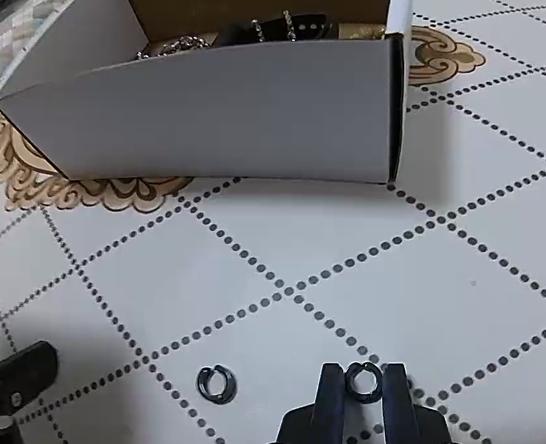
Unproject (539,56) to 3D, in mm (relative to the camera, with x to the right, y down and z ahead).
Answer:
(141, -100, 173)

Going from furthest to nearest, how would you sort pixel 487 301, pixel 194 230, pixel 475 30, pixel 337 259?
pixel 475 30 > pixel 194 230 > pixel 337 259 > pixel 487 301

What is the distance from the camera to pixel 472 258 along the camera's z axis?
131mm

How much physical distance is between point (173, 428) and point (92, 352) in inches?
2.01

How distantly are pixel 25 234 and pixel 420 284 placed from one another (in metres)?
0.208

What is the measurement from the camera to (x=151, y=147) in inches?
6.49

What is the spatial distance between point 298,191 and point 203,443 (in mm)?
103

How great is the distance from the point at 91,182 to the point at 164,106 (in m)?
0.086

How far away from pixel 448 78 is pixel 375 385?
149 millimetres

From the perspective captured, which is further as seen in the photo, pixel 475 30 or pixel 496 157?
pixel 475 30

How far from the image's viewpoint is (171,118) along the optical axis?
0.146 meters

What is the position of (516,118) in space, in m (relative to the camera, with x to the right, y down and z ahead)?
(0.109, -0.052, 0.156)

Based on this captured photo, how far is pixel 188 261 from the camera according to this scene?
0.524 ft

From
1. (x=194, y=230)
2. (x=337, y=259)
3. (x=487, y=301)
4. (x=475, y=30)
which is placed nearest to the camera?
(x=487, y=301)

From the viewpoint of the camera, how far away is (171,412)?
0.433 ft

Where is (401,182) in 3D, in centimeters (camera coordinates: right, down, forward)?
(5.1, -1.6, 15.3)

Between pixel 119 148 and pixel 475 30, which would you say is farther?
pixel 475 30

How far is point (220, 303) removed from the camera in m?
0.147

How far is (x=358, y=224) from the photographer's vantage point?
0.149 metres

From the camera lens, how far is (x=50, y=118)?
15.6cm

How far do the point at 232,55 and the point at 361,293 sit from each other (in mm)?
90

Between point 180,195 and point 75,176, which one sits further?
point 75,176

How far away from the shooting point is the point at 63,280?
0.174 meters
